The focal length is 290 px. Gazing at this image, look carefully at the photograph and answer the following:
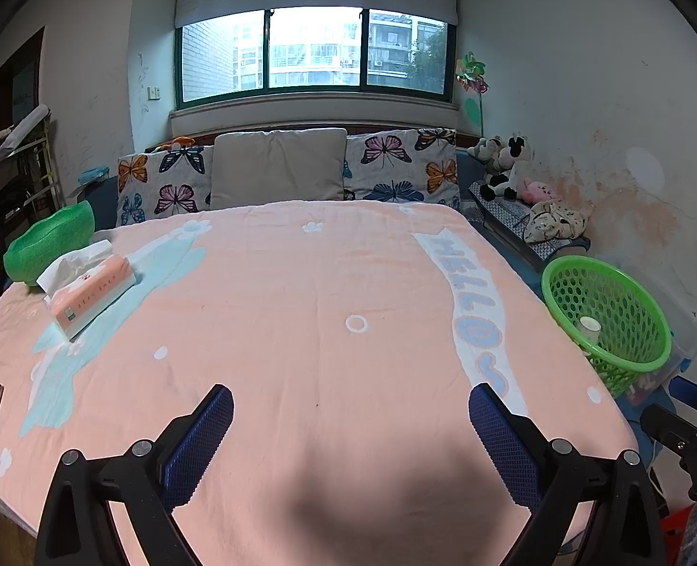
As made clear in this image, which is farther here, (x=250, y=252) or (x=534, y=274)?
(x=534, y=274)

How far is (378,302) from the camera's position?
1.186ft

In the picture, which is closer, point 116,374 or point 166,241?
point 116,374

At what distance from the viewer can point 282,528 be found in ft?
0.48

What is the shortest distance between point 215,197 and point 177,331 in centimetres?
103.7

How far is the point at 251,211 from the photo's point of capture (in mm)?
613

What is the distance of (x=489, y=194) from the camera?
130.4 cm

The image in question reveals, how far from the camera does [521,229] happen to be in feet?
3.57

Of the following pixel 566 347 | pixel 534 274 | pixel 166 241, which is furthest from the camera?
pixel 534 274

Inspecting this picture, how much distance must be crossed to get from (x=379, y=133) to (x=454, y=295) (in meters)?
1.06

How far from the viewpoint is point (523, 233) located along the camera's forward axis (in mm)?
1066

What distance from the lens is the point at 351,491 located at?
6.86 inches

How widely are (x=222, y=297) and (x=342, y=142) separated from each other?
1.03 metres

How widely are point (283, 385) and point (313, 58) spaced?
222.3 centimetres

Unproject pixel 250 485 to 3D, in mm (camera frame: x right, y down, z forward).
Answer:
(-74, 150, 172)

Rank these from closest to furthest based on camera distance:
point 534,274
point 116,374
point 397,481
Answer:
point 397,481, point 116,374, point 534,274

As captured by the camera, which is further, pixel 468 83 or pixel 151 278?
pixel 468 83

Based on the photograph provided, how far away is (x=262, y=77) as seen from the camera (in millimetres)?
1663

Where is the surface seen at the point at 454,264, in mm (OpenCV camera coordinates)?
(170, -31, 449)

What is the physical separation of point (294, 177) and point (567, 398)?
1183mm

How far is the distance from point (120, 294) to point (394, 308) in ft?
1.36

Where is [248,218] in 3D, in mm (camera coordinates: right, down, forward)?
(-209, -138, 583)

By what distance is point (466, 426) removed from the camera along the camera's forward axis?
0.22 metres
